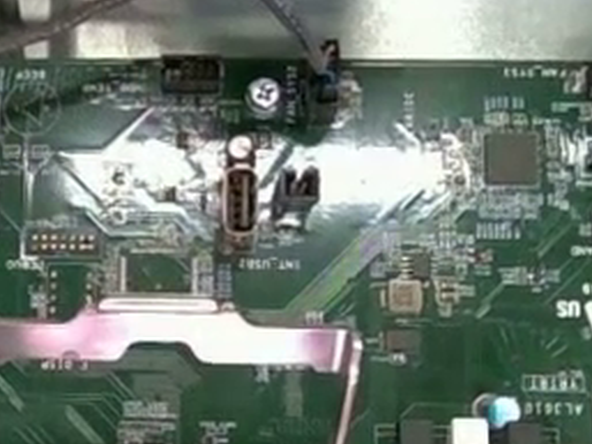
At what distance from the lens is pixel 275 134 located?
0.202 m

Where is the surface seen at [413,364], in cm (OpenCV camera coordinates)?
(2.4, 3.0, 19.3)

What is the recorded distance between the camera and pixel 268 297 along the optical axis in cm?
19.3

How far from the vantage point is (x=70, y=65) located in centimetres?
20.2

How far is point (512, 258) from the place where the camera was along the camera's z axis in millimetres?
201

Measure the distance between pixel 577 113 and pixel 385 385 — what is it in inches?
2.81

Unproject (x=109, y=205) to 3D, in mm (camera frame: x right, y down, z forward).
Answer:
(-40, -4, 194)

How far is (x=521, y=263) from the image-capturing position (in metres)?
0.201

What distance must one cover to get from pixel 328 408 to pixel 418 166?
55 mm

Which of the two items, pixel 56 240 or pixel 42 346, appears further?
pixel 56 240

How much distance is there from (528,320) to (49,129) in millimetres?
109

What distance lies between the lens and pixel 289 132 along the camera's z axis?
0.203 metres

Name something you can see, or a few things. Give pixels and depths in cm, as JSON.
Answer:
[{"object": "cover", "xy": [162, 339], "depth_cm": 13.6}]

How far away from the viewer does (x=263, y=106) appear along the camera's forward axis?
202 mm

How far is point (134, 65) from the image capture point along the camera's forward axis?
20.3cm

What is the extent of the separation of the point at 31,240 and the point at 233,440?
60 mm

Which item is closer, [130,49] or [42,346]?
[42,346]

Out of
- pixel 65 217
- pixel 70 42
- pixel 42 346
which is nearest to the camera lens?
pixel 42 346
